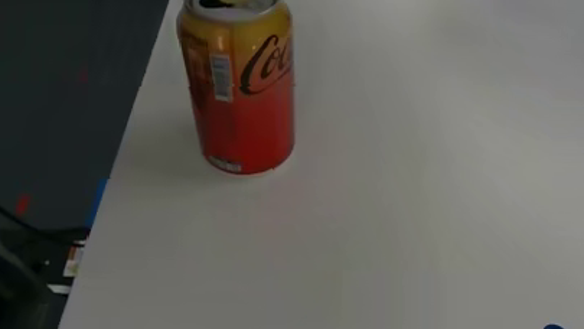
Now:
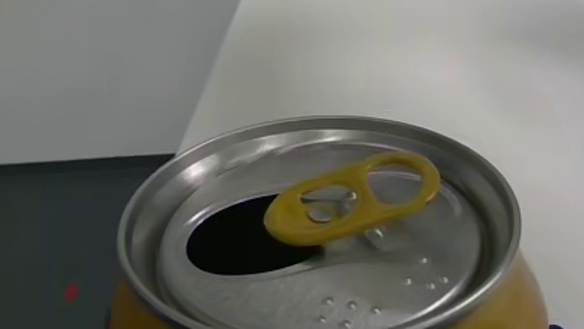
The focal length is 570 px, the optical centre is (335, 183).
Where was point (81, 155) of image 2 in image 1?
out of view
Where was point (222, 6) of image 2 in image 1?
out of view
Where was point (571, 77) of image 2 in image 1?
out of view
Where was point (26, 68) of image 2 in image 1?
out of view
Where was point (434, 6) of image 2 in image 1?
out of view
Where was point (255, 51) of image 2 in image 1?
out of view
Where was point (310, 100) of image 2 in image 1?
out of view
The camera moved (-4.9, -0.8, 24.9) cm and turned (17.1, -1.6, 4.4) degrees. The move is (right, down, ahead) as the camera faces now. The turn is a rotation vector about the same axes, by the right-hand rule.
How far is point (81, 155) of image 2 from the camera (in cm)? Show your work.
In image 1: out of view, so can't triangulate
Depth by eye: about 182.4 cm
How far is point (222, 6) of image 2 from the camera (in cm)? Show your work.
In image 1: out of view, so can't triangulate
Depth by eye: about 158.3 cm
